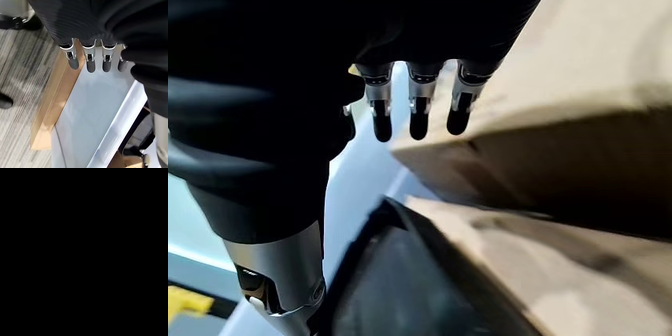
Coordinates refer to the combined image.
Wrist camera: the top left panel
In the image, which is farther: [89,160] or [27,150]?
[27,150]

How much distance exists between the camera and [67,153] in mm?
301

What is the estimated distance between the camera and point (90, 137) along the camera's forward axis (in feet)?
0.764

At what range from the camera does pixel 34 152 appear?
73.6 cm

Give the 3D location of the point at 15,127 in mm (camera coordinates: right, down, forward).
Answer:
(-375, 243, 645)

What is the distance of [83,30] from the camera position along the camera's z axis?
2.94 inches

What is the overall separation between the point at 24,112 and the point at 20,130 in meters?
0.121

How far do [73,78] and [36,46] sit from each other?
0.862ft

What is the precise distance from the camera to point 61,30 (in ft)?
0.258

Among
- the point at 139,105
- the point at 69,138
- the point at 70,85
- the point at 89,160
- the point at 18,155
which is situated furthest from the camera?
the point at 18,155

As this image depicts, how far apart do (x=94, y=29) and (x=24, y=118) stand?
699mm

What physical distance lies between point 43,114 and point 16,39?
33.9 cm

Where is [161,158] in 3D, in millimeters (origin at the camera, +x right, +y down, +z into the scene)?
(64, 62, 81)

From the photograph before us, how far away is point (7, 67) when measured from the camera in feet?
1.771

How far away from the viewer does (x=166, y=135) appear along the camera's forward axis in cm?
6.8

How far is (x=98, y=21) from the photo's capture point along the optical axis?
0.209ft

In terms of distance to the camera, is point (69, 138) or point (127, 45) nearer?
point (127, 45)
